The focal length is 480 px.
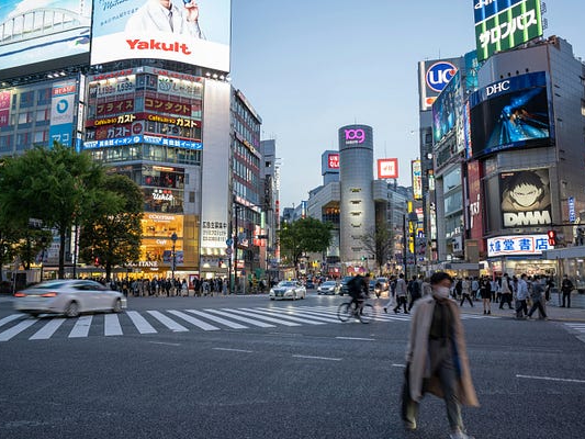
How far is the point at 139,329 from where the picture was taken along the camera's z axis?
14.5 m

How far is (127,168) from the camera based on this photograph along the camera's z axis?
203 feet

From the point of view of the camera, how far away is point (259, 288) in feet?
186

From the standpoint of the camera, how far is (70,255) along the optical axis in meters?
59.7

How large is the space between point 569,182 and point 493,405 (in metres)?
56.4

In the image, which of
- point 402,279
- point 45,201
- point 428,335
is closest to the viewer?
point 428,335

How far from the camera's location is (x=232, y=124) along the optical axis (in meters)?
70.3

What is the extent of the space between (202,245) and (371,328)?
2021 inches

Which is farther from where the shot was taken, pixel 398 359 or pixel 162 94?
pixel 162 94

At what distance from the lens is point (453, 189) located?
2797 inches

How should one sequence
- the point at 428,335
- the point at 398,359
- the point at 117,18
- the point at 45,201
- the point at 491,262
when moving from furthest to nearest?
the point at 117,18
the point at 491,262
the point at 45,201
the point at 398,359
the point at 428,335

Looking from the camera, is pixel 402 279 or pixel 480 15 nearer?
pixel 402 279

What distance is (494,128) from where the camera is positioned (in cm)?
5583

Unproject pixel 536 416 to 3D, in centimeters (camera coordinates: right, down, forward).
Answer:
(278, 225, 543)

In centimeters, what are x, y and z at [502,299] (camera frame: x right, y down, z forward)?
(1111, 422, 2525)

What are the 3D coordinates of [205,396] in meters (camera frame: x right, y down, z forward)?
(-1.14, 2.33, 6.28)

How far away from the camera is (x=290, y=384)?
7039 mm

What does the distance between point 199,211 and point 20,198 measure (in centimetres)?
3349

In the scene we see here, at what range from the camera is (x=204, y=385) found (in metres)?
6.95

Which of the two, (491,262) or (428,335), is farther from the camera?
(491,262)

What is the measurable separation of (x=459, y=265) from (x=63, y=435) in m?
62.0

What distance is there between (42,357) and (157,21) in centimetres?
6536

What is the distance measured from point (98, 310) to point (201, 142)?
4857cm
